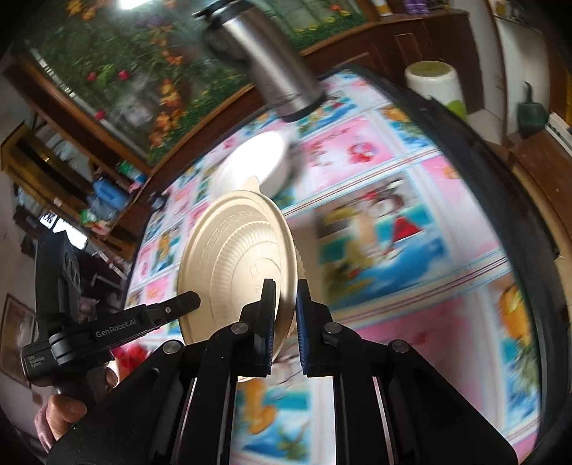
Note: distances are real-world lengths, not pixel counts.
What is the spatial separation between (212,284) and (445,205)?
9.47 inches

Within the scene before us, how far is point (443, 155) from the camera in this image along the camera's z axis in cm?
19.2

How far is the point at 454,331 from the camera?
0.392 ft

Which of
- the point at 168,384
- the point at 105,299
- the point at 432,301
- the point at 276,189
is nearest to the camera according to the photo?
the point at 168,384

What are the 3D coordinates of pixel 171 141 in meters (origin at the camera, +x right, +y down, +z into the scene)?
(-0.748, -0.621, 1.255)

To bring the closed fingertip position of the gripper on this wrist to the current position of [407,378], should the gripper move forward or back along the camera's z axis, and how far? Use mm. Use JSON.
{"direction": "back", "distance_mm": 80}

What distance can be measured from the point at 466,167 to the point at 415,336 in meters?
0.180

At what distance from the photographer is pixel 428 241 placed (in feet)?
0.553

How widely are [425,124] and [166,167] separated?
157.9 cm

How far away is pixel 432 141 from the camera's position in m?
0.208

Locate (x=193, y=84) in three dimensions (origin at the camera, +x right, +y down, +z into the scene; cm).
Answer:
(-53.1, -88.5, 101.0)

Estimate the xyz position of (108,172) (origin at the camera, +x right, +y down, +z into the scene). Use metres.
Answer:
(-1.388, -0.491, 1.299)

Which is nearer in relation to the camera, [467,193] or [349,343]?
[349,343]

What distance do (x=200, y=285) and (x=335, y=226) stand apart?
15.5cm

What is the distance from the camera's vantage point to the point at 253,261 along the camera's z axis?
7.43 inches

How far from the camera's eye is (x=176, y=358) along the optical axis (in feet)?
0.197

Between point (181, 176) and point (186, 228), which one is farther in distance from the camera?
point (181, 176)

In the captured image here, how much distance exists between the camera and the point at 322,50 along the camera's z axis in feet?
2.781

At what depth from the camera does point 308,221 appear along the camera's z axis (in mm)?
265

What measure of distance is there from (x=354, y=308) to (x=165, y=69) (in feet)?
4.741

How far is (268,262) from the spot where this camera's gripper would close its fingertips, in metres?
0.052

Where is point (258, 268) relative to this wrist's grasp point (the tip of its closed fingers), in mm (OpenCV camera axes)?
(-22, -7, 54)

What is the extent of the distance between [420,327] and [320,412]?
111mm

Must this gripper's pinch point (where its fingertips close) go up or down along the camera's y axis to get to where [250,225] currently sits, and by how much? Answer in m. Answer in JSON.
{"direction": "up", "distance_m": 0.044}

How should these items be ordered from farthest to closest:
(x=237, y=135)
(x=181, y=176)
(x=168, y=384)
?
(x=181, y=176) → (x=237, y=135) → (x=168, y=384)

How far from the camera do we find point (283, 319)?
0.111 meters

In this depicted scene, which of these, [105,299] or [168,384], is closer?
[168,384]
